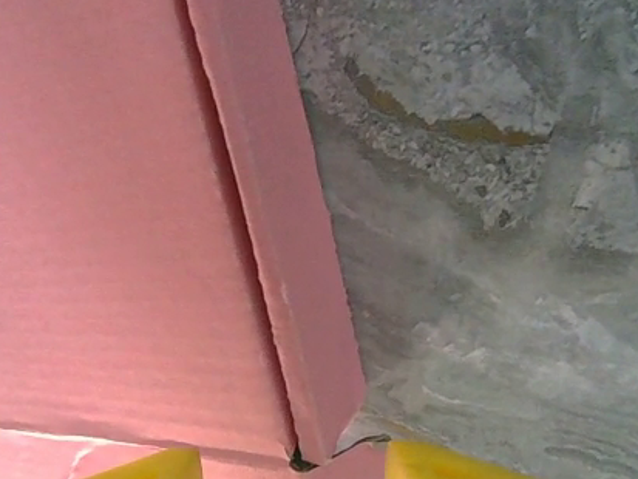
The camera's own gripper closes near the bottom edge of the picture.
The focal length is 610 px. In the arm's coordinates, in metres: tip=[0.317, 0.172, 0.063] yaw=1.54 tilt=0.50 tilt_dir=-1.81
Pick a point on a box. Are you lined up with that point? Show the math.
Box: pixel (23, 152)
Where the gripper would land: (396, 336)
Offset right in the picture ~ -0.070 m
Offset up in the picture ~ 0.043 m
Picture right, in the arm's axes = (cos(yaw), sin(yaw)) = (cos(1.54), sin(1.54)) = (0.031, 1.000)
Picture up, in the arm's axes = (-sin(yaw), cos(yaw)) = (-1.000, 0.031)
Move = offset right * picture right + offset up * picture up = -0.070 * (0.031, 1.000) + 0.043 * (-1.000, 0.031) = (-0.045, -0.069) m
Goal = tip + move = (0.317, 0.172) + (-0.045, -0.069) = (0.272, 0.103) m
Distance to move = sqrt((-0.045)**2 + (-0.069)**2) = 0.082 m
Lined up (within 0.02 m)? 0.082 >= 0.02, so no
